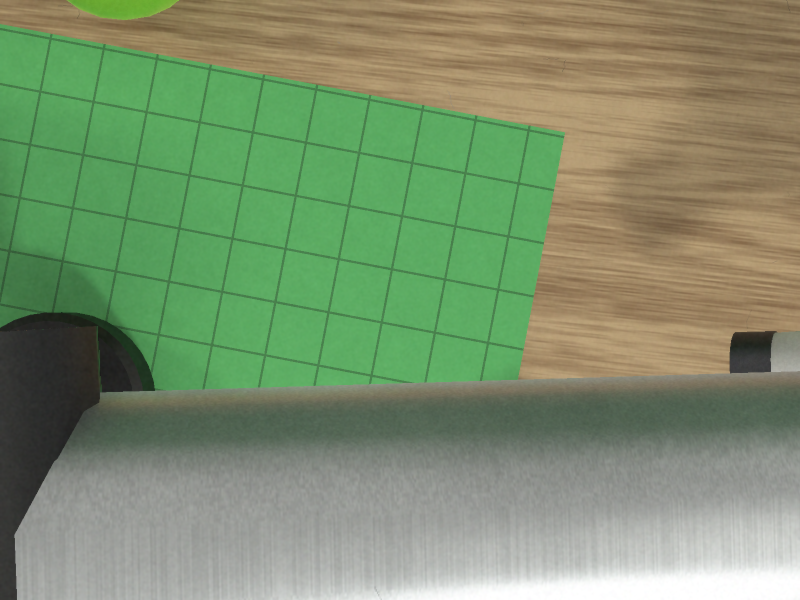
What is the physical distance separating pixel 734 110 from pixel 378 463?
0.455 meters

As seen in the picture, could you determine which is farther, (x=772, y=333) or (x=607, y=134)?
(x=607, y=134)

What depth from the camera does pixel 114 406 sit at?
0.202 metres

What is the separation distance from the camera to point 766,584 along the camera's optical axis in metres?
0.204

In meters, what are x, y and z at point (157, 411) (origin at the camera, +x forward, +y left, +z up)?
(0.200, 0.040, -0.019)

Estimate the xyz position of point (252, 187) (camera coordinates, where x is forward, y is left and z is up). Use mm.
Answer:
(599, 73, 56)

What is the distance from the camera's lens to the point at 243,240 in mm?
599

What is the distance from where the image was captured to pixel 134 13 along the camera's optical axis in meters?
0.558

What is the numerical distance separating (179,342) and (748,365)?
0.272 m

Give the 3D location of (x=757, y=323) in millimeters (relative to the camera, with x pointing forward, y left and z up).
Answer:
(600, -178, -12)

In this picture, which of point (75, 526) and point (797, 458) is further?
point (797, 458)

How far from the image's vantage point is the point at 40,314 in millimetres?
567

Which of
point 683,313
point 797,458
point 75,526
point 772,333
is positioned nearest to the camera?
point 75,526

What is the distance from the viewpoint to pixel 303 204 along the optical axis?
1.966ft

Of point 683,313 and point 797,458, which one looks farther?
point 683,313

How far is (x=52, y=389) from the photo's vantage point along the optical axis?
0.622 feet

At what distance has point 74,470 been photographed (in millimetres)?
189

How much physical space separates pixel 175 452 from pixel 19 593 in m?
0.031

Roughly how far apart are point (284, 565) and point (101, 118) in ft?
1.475

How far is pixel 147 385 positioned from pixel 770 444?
415 millimetres

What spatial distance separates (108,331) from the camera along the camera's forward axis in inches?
22.39

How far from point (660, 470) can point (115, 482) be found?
0.089 meters

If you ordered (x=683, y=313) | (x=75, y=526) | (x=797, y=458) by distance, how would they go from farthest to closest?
1. (x=683, y=313)
2. (x=797, y=458)
3. (x=75, y=526)
